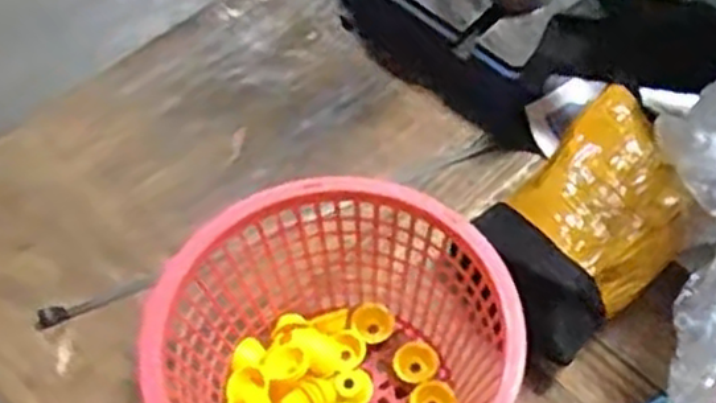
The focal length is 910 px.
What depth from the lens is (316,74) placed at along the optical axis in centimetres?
64.7

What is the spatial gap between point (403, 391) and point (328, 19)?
28.9 cm

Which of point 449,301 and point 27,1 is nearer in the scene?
point 449,301

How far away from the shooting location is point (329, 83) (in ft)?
2.112

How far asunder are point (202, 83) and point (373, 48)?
0.118m

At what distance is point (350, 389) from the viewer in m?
0.502

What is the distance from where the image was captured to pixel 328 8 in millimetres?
675

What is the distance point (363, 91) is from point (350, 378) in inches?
8.58

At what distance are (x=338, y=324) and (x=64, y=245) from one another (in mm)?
173

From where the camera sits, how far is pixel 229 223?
18.26 inches

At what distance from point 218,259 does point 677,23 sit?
11.36 inches

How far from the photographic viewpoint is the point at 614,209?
0.491m

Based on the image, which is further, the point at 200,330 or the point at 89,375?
the point at 89,375

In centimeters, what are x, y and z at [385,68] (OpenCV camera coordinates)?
(2.0, -9.3, 64.9)

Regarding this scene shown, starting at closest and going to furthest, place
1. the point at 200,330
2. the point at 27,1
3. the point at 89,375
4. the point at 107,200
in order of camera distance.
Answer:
the point at 200,330 < the point at 89,375 < the point at 107,200 < the point at 27,1

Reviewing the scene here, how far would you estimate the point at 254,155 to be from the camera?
606mm

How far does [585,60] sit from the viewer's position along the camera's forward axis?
554 millimetres

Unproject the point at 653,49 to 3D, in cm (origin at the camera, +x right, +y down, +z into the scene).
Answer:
(17.5, -9.1, 53.1)

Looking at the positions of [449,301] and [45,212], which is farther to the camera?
[45,212]

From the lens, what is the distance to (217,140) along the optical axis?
0.609 meters

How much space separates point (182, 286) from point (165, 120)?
0.641 feet

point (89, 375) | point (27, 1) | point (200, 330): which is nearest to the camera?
point (200, 330)

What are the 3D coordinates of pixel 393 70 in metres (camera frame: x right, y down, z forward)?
(0.025, -0.091, 0.647)
